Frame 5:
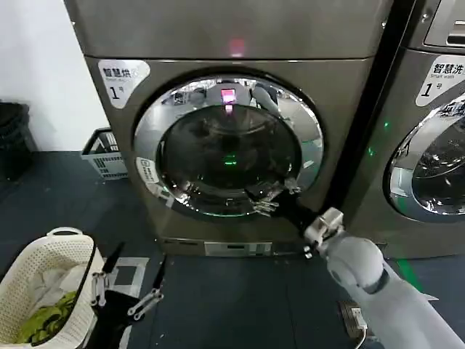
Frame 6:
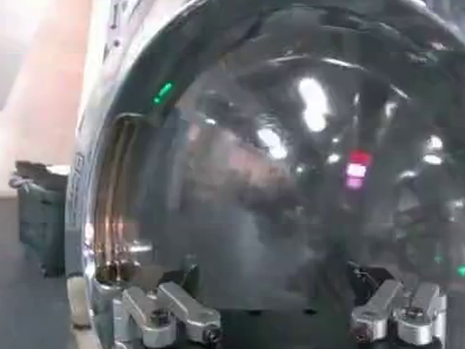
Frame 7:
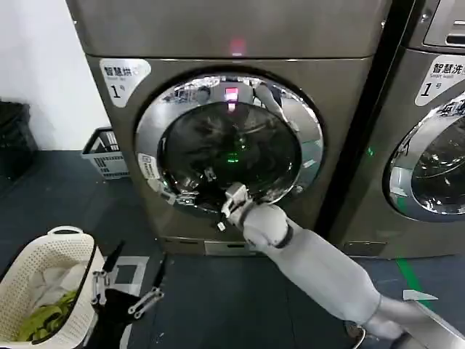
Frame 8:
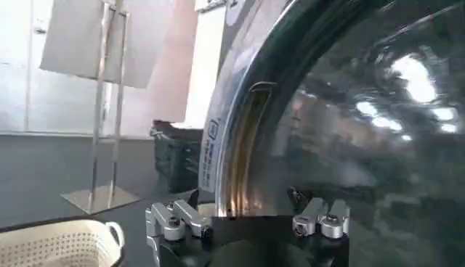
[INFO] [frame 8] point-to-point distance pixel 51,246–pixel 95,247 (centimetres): 11.9
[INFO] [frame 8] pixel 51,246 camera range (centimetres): 70.7
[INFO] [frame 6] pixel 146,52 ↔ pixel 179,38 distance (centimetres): 3.9
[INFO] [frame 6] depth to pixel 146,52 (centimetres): 41.1
